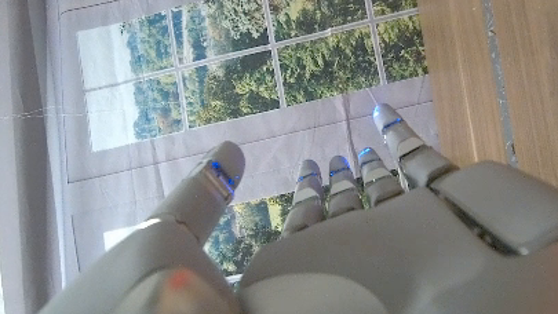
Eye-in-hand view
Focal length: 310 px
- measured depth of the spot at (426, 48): 51.5 centimetres.
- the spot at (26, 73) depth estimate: 71.0 centimetres.
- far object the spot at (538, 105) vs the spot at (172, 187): The spot at (172, 187).
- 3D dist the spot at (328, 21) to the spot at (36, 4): 60.7 centimetres.
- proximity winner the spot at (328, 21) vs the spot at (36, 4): The spot at (328, 21).
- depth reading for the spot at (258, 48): 60.9 centimetres.
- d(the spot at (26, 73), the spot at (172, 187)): 36.9 centimetres.
